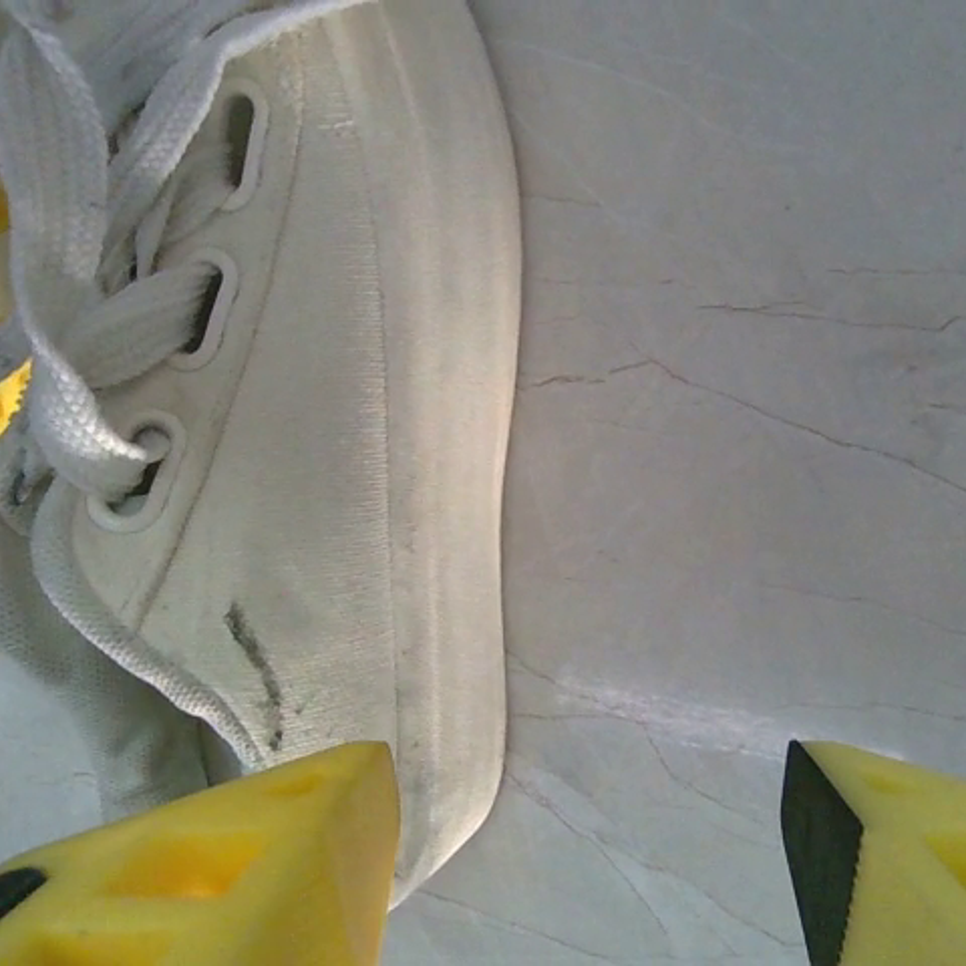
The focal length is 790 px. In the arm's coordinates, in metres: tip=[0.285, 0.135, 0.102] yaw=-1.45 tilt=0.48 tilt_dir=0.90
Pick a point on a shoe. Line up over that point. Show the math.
Shoe: pixel (222, 532)
Where the gripper would land: (728, 591)
Gap right in the picture: about -0.080 m
Gap up in the picture: about 0.021 m
Picture right, in the arm's axes = (cos(yaw), sin(yaw)) = (cos(-1.45), sin(-1.45)) = (0.121, -0.993)
Picture up, in the arm's axes = (-sin(yaw), cos(yaw)) = (0.993, 0.121)
Move = gap right * picture right + gap up * picture up = -0.080 * (0.121, -0.993) + 0.021 * (0.993, 0.121) = (0.011, 0.082) m
Target = tip + move = (0.285, 0.135) + (0.011, 0.082) = (0.296, 0.217) m
Length of the move = sqrt(0.011^2 + 0.082^2) = 0.083 m
Lined up before the move (within 0.02 m)? 0.083 >= 0.02, so no
